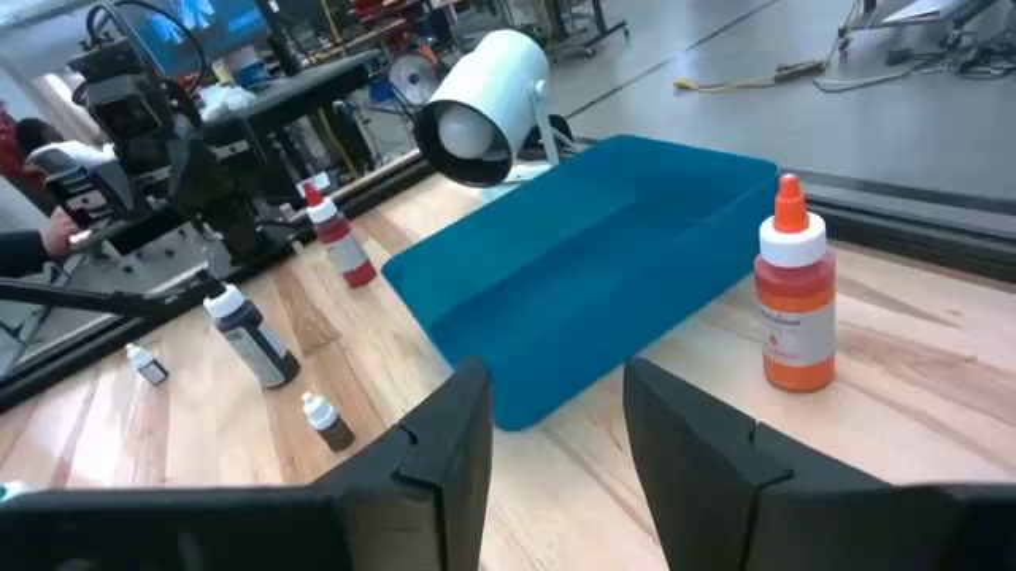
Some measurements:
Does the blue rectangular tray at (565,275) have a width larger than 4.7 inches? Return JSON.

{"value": true}

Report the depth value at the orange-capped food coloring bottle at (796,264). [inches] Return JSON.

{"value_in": 9.1}

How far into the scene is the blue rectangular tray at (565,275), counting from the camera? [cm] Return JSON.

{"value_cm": 44.2}

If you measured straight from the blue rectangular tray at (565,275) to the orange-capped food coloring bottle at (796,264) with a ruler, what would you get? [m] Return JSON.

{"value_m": 0.226}

